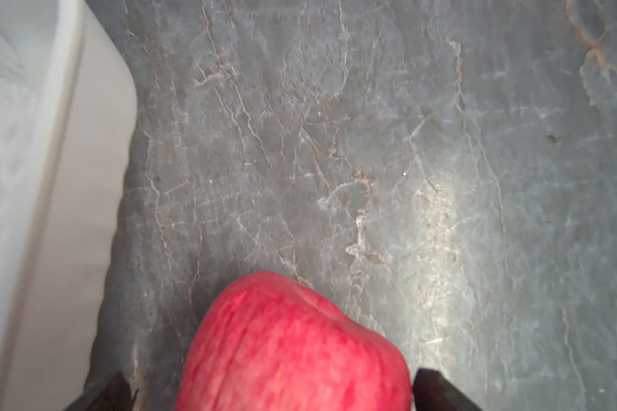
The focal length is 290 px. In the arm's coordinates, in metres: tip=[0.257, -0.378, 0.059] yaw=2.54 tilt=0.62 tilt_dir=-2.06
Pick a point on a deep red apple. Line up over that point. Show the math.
Deep red apple: at (292, 405)
Where the gripper would land: (265, 387)
Offset right in the image ≈ 0.009 m
Offset up in the image ≈ 0.006 m, after correcting for the viewing angle (in raw pixels, the point is below the landing spot)
Image right, in the arm's axes = (cos(yaw), sin(yaw)) = (cos(2.54), sin(2.54)) = (-0.824, 0.566)
Image up, in the arm's axes = (-sin(yaw), cos(yaw)) = (-0.566, -0.824)
Move = offset right · image right + offset up · image up = 0.009 · (-0.824, 0.566) + 0.006 · (-0.566, -0.824) = (-0.011, 0.000) m
Target = tip + move = (0.257, -0.378) + (-0.011, 0.000) = (0.246, -0.378) m
Distance to move = √((-0.011)² + 0.000²) = 0.011 m
Lined up before the move (within 0.02 m)? 0.011 < 0.02, so yes
